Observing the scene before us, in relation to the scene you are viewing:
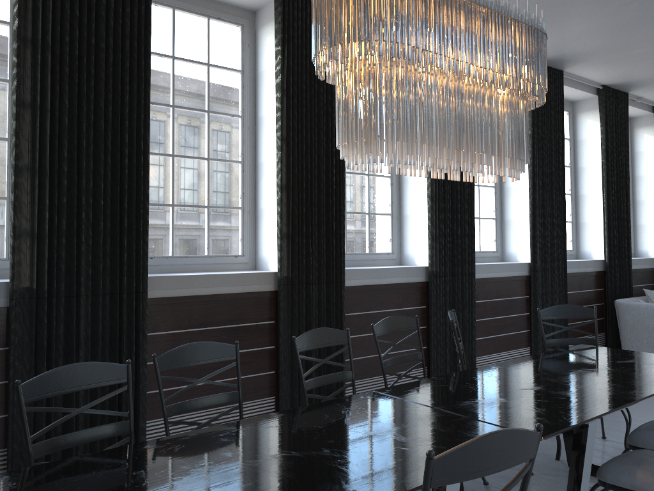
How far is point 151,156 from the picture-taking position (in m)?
3.84

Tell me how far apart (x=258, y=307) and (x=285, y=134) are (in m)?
1.23

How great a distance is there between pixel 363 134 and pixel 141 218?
1.78 m

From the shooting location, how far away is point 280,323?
12.8 feet

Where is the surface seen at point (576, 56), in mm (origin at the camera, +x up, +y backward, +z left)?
(1692, -5768, -2542)

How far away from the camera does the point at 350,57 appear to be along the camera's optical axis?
6.89 feet

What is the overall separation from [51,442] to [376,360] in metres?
2.89

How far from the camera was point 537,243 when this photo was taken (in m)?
5.85

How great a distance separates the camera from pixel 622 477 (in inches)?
91.0

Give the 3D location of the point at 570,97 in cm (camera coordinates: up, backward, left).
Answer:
(154, -694, -298)

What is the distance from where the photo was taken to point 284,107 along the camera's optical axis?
158 inches

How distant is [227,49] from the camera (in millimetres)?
4224

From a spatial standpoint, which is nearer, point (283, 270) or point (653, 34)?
point (283, 270)

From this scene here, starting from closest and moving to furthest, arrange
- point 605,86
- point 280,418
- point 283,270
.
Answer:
point 280,418 < point 283,270 < point 605,86

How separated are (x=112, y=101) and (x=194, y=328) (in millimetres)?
1465

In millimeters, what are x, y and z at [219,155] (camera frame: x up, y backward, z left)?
(496, -4151, 789)

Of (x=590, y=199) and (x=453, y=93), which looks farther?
(x=590, y=199)

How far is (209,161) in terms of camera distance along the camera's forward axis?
4104 mm

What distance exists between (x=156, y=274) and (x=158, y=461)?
200cm

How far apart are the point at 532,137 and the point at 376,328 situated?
11.2 feet

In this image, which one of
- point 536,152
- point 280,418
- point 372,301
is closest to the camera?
point 280,418

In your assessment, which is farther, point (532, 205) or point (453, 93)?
point (532, 205)

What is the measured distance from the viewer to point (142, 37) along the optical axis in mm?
3379
